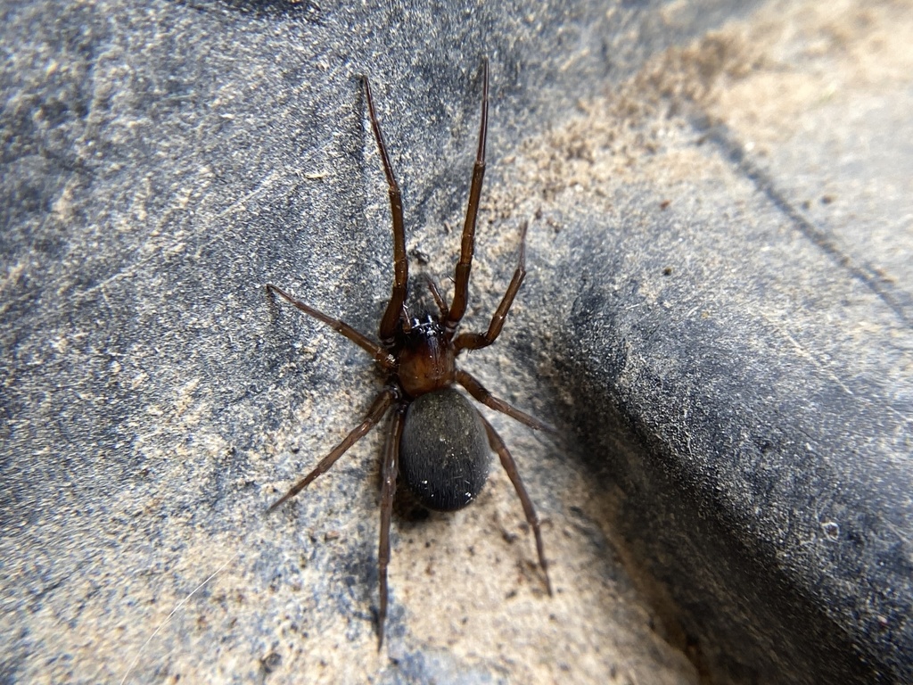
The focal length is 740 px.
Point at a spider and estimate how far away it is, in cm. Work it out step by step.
Pixel: (426, 383)
Edges: (381, 644), (486, 60)
Size in the image = sqrt((486 - 381)^2 + (644 - 60)^2) = 593 px
Actual size: about 3.0 cm
Depth = focal length * actual size / size in the image = 740 * 3.0 / 593 = 3.7 cm
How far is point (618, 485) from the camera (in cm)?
3.8
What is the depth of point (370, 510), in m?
0.037
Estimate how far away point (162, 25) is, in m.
0.029
